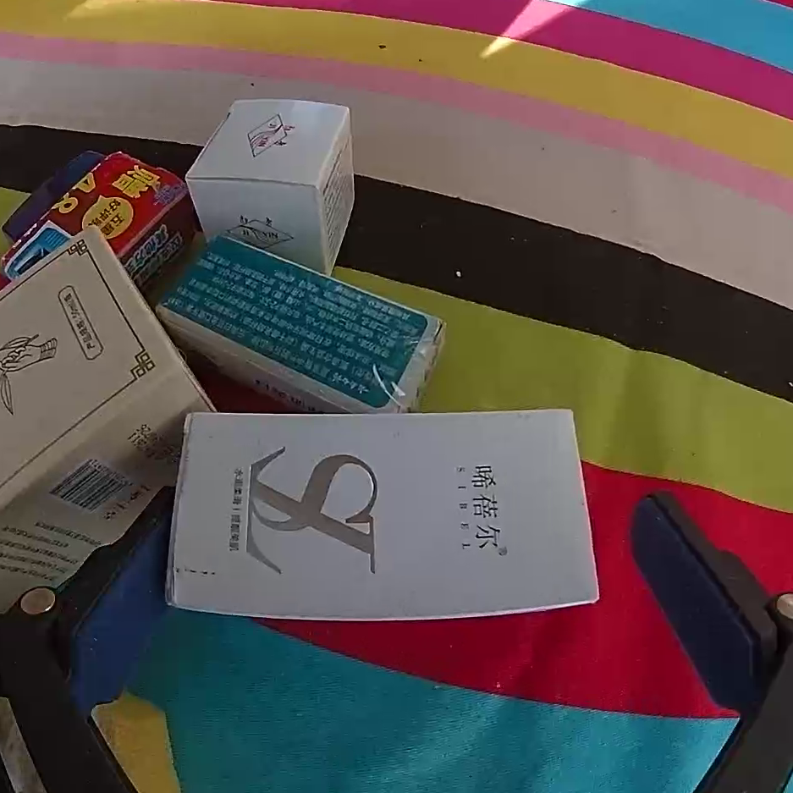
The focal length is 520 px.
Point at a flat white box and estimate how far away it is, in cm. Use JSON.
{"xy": [381, 517], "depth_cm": 9.4}
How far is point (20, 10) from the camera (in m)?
0.252
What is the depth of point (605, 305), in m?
0.165
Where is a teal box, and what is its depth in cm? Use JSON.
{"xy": [305, 339], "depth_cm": 12.3}
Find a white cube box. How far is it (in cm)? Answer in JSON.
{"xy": [275, 178], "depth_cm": 13.2}
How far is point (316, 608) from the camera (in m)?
0.083
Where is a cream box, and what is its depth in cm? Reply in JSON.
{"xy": [17, 399], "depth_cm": 8.4}
